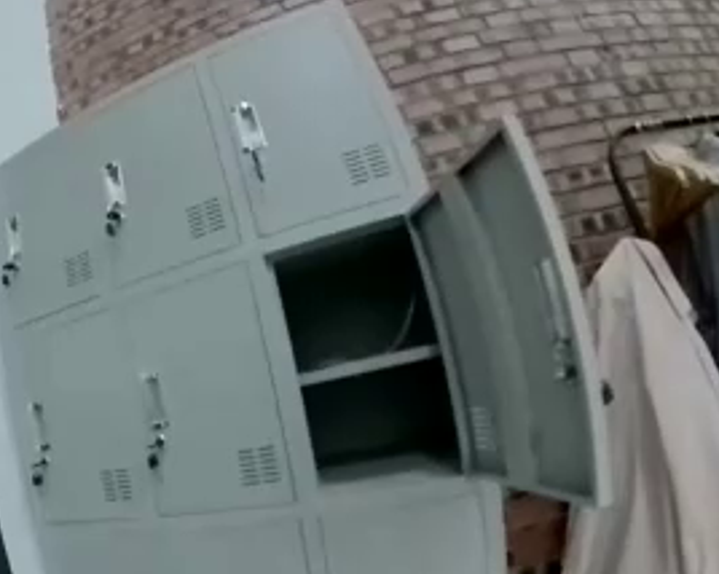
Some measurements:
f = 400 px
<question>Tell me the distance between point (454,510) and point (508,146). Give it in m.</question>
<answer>approximately 0.507 metres</answer>
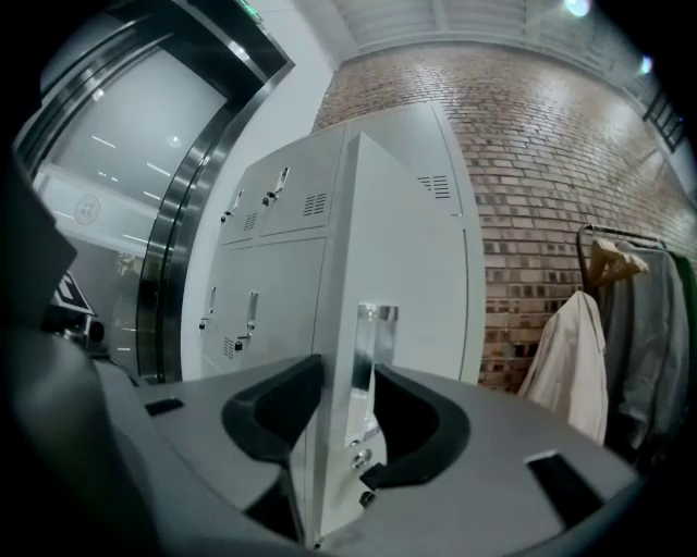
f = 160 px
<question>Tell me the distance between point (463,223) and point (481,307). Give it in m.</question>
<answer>approximately 0.154 metres</answer>
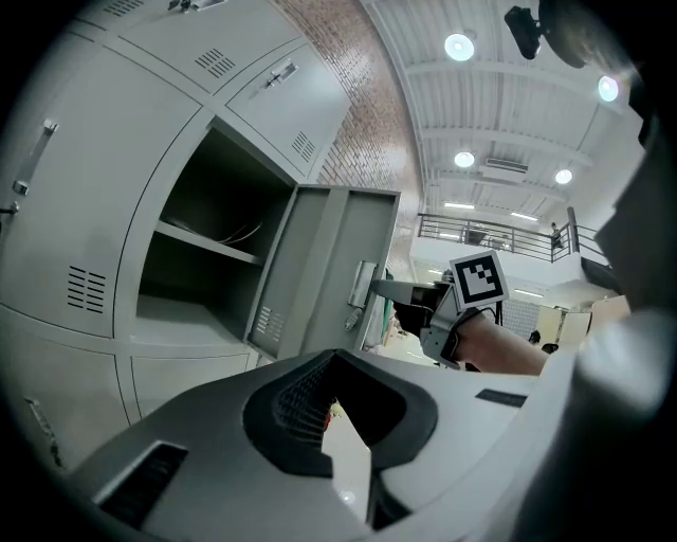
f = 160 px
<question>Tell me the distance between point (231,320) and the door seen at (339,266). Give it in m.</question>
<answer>approximately 0.374 metres</answer>
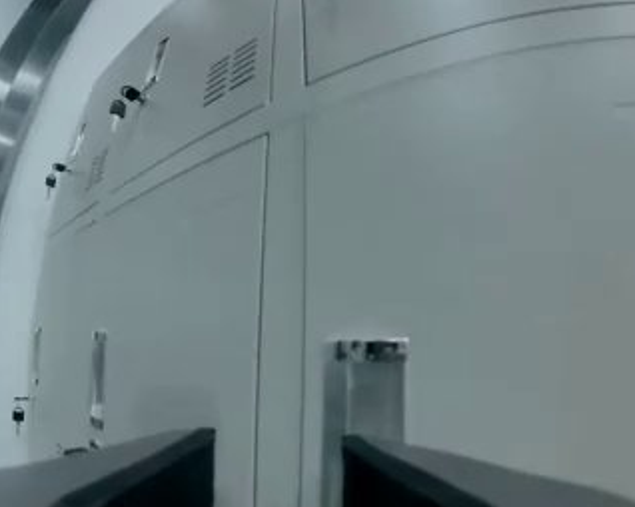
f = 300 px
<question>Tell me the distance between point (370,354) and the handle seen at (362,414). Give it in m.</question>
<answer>approximately 0.029 metres</answer>
